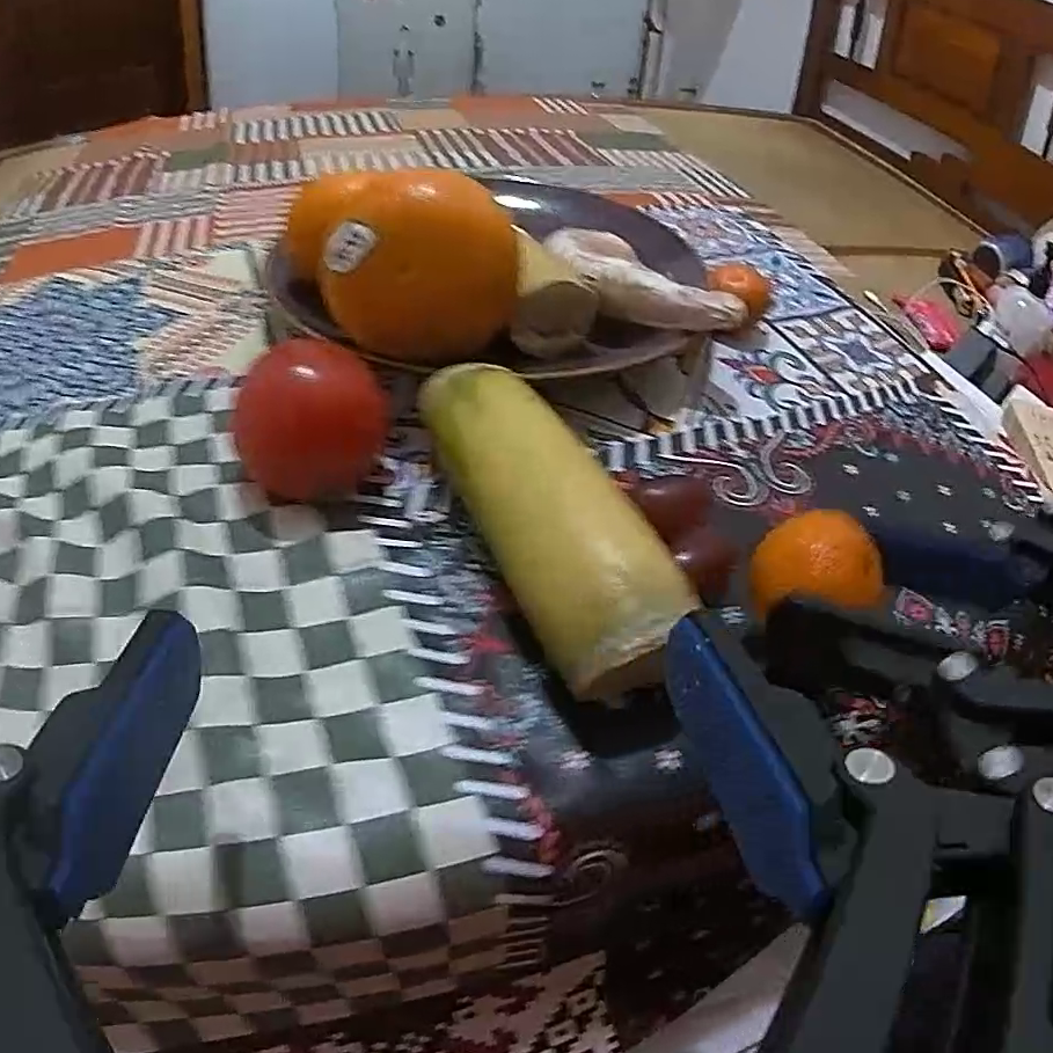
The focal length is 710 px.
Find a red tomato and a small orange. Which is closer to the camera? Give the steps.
Red tomato: at (313, 408), depth ≈ 19.7 cm
Small orange: at (821, 554), depth ≈ 14.8 cm
Compare the depths: 14.8 < 19.7
Answer: small orange
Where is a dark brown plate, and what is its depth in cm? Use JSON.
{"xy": [293, 292], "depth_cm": 28.2}
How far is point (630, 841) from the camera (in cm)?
13.8
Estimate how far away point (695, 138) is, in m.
1.224
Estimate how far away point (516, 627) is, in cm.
18.2
